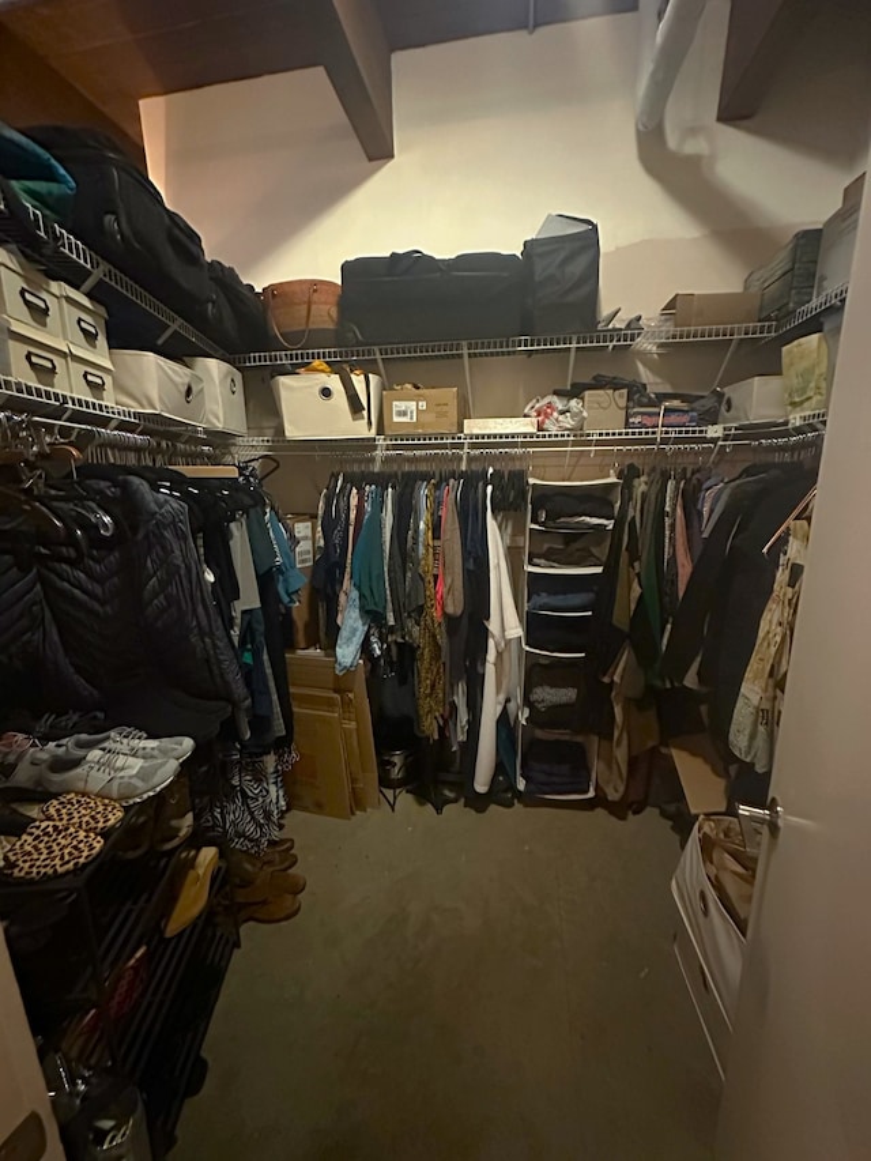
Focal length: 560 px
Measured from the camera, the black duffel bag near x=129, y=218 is 1.23 m away.
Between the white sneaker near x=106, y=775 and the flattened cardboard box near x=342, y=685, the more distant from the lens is the flattened cardboard box.
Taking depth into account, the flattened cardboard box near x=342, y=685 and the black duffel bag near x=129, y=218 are 1.36 m apart.
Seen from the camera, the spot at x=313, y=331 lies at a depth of 1.80 m.
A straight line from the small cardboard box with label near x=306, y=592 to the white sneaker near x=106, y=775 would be 0.94 m long.
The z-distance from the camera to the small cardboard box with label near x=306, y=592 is 1.94 m.
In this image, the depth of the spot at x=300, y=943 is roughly 1.50 m.
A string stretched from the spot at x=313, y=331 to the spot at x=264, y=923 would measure 1.77 m.
